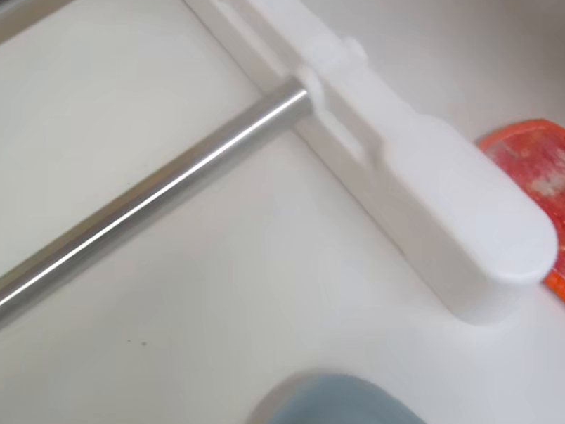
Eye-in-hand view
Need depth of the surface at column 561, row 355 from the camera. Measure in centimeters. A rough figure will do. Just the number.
18
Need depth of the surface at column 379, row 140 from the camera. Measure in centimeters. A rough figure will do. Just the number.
19
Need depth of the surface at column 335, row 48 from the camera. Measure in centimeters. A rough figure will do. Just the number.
21
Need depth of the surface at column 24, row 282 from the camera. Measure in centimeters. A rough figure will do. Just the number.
19
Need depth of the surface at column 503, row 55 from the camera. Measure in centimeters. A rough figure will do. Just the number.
25
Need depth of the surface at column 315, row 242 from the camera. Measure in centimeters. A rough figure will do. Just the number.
21
